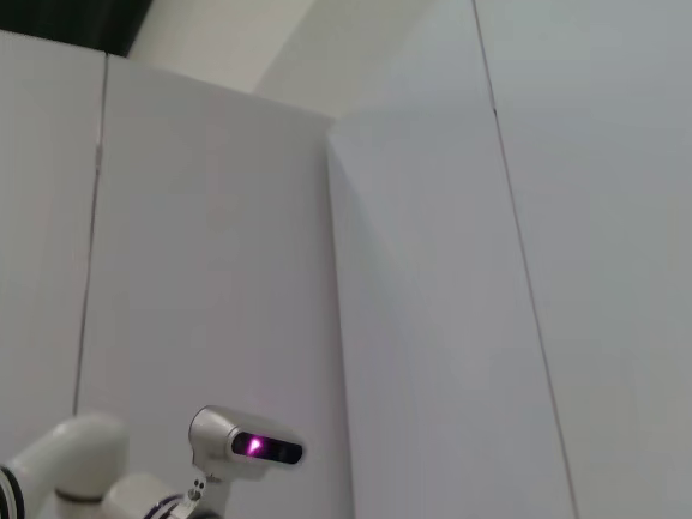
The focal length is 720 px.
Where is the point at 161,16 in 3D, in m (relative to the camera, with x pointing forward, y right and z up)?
(2.359, -0.591, 0.781)

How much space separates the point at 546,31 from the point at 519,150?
12.0 cm

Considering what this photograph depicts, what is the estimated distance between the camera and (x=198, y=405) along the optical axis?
929 mm

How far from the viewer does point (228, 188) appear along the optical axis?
41.11 inches

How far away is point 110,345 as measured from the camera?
2.980 ft

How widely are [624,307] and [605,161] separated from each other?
0.13 m

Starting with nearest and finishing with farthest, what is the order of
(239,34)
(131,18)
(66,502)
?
(66,502), (239,34), (131,18)

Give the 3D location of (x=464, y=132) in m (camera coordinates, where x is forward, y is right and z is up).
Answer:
(0.841, 0.138, 0.148)

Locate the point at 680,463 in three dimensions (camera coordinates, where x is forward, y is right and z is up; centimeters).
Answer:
(54.8, 25.3, -15.4)

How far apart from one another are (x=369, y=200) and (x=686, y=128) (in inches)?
19.56

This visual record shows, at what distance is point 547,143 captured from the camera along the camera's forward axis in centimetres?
71.7

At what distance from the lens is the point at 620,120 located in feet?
2.10

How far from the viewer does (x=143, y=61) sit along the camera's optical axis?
2432mm

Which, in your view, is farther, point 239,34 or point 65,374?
point 239,34

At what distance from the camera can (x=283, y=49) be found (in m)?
1.44

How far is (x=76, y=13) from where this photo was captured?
2.49 metres

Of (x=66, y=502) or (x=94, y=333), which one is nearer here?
(x=66, y=502)

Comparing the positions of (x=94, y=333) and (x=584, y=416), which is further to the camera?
(x=94, y=333)

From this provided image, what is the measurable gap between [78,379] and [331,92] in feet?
2.06

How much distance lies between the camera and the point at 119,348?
0.91 meters

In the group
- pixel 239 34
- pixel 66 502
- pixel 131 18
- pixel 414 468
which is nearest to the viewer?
pixel 66 502

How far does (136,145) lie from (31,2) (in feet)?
7.03

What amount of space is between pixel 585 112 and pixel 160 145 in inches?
23.44
